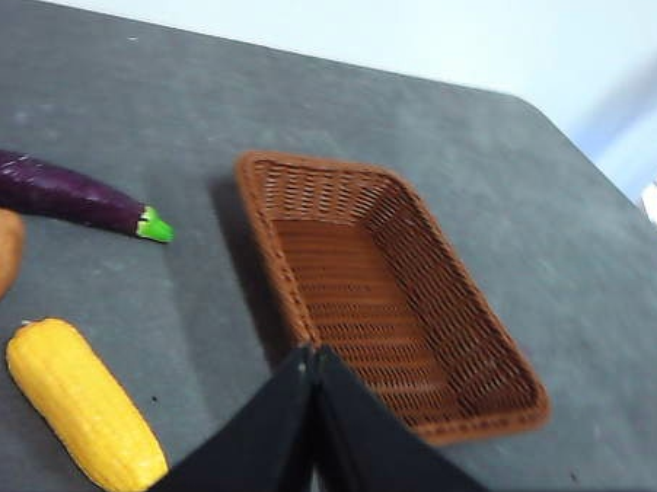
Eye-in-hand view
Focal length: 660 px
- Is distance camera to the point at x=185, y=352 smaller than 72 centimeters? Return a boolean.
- True
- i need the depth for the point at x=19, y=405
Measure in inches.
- Around 15.2 inches.
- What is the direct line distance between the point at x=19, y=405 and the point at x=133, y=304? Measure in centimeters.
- Around 11.2 centimeters.
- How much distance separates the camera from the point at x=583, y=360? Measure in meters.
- Around 0.683 meters.
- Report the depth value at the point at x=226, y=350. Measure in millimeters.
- Around 486 millimeters.
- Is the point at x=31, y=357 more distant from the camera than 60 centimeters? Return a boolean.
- False
